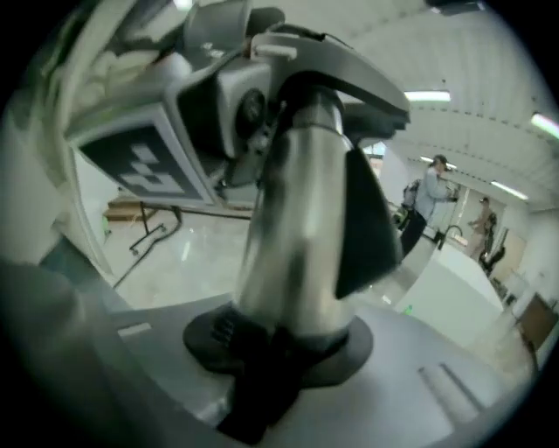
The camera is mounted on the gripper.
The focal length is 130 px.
The surface at (240, 248) has a depth from the camera of 4.1 feet.
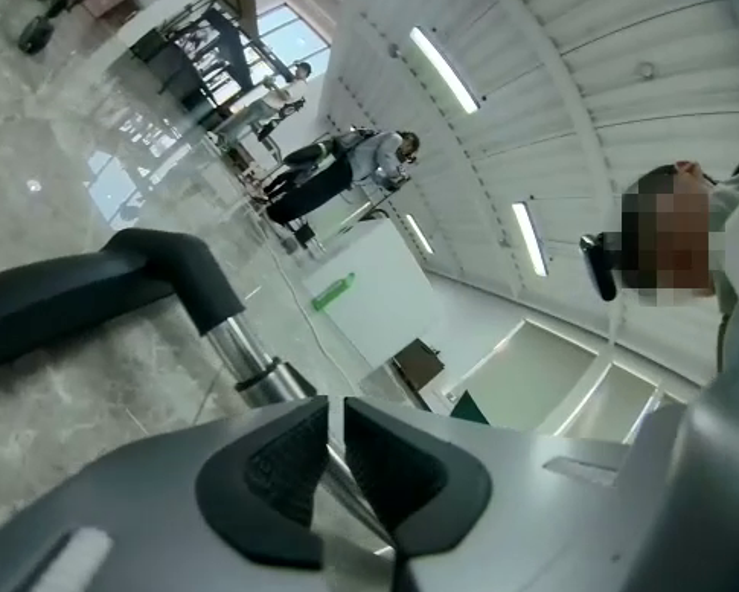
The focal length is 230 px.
The surface at (369, 316) has a depth from the camera of 4.2 feet.
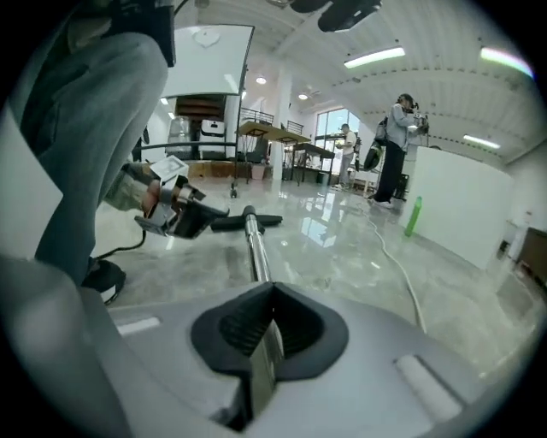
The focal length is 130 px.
The surface at (173, 224) has a depth from the camera of 0.8 feet.
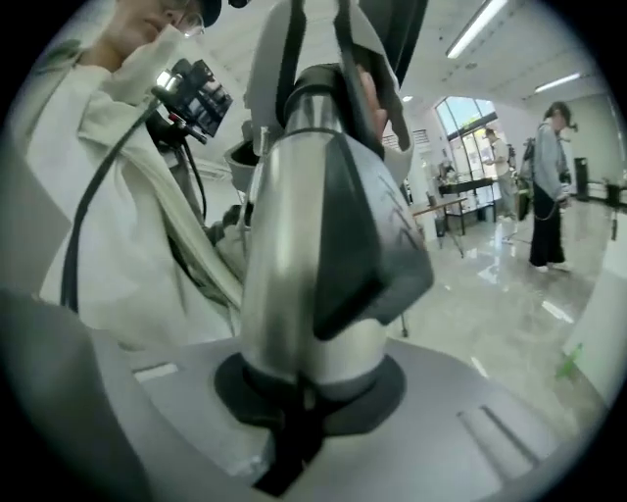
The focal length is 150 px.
The surface at (404, 188) has a depth from the camera of 8.2 feet.
